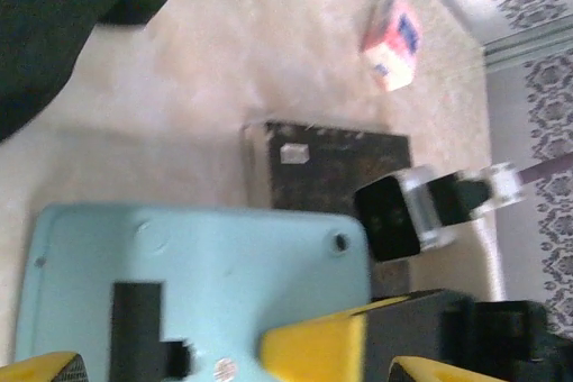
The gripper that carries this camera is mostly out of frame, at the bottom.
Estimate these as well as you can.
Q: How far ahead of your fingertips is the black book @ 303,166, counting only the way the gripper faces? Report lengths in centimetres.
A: Approx. 20.5 centimetres.
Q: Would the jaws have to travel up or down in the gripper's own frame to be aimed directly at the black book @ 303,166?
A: Down.
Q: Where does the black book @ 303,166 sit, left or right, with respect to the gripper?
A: Right.
